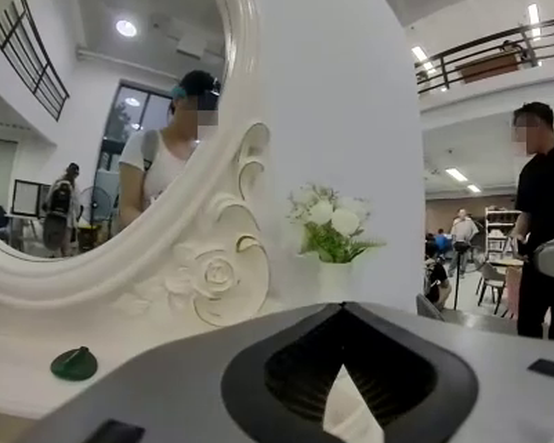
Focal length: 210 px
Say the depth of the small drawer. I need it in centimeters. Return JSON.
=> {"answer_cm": null}
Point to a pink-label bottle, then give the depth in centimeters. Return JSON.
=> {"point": null, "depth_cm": null}
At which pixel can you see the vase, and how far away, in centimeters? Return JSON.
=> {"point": [335, 279], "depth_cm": 32.9}
